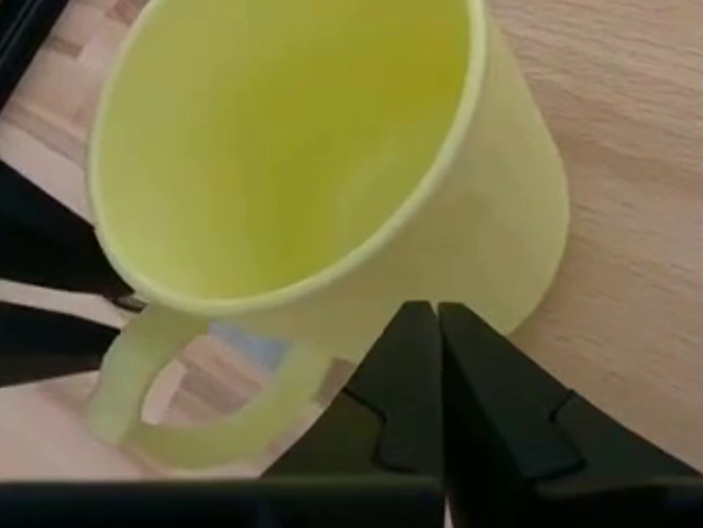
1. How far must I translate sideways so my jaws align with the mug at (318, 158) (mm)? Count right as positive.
-27
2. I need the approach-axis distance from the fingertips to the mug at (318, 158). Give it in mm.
92
